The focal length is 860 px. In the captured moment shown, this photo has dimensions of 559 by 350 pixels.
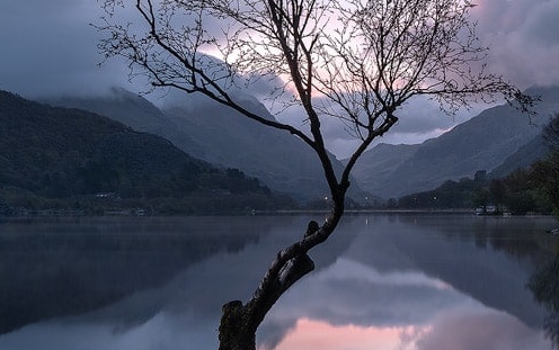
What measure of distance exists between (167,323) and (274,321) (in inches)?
147

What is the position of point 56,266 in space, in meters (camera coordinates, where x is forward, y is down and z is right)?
(53.84, 5.52, -13.54)

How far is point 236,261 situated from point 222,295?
1933 cm

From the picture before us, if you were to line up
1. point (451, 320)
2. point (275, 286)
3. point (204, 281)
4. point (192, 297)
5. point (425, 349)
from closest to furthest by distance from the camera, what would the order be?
1. point (275, 286)
2. point (425, 349)
3. point (451, 320)
4. point (192, 297)
5. point (204, 281)

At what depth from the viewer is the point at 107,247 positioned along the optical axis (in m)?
75.2

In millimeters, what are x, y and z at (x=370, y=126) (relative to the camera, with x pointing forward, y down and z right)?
(19006, -1078, 2018)

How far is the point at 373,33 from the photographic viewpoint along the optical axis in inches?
722

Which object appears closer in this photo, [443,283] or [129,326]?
[129,326]

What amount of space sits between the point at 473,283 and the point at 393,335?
16.8m

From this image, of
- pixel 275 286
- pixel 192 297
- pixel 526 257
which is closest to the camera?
pixel 275 286

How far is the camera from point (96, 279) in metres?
45.2

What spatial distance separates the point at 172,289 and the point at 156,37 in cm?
2330

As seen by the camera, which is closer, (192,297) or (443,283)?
(192,297)

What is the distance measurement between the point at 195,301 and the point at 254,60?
19.1m

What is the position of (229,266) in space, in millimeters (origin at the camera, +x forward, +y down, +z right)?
(53008, 5501, -2996)

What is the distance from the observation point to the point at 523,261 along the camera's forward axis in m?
55.3

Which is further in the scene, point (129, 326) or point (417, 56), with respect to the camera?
point (129, 326)

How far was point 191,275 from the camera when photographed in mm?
47094

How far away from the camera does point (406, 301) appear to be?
1436 inches

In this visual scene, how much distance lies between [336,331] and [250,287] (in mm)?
11824

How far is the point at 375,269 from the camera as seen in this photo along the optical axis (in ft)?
173

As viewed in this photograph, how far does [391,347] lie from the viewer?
2527 cm

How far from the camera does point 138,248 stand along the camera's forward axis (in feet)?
239
